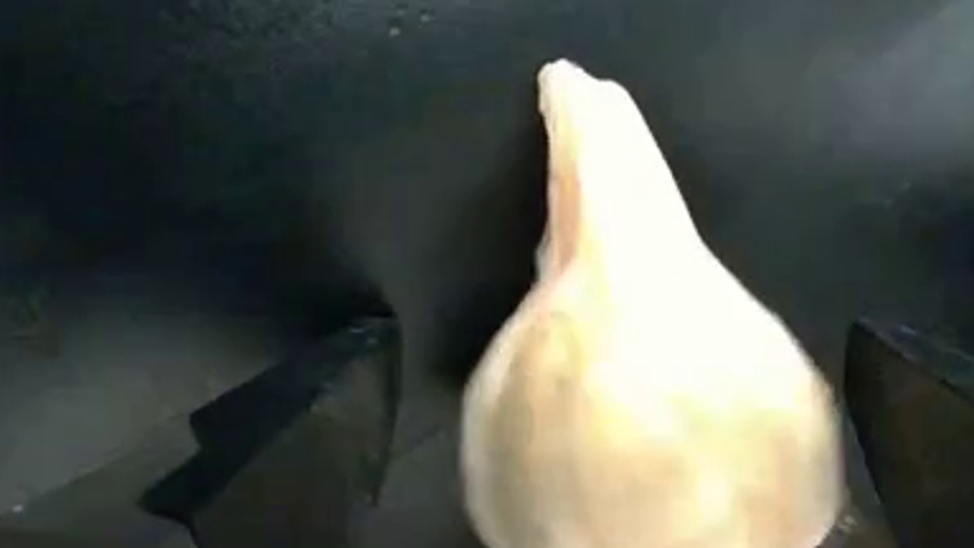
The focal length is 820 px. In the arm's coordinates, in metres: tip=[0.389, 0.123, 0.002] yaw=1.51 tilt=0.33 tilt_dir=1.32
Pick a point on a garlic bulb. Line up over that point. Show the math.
Garlic bulb: at (650, 412)
Spot straight below the gripper: (632, 360)
Error right in the image ≈ -0.004 m
Error up in the image ≈ 0.005 m, after correcting for the viewing angle (in raw pixels, the point is below the landing spot)
Image right, in the arm's axes = (cos(yaw), sin(yaw)) = (cos(1.51), sin(1.51)) = (0.061, 0.998)
Image up, in the arm's axes = (-sin(yaw), cos(yaw)) = (-0.998, 0.061)
Move = error right · image right + error up · image up = -0.004 · (0.061, 0.998) + 0.005 · (-0.998, 0.061) = (-0.005, -0.004) m
Goal = tip + move = (0.389, 0.123) + (-0.005, -0.004) = (0.384, 0.119) m
Distance to move = √((-0.005)² + (-0.004)²) = 0.006 m
Lined up before moving (within 0.02 m)? 0.006 < 0.02, so yes
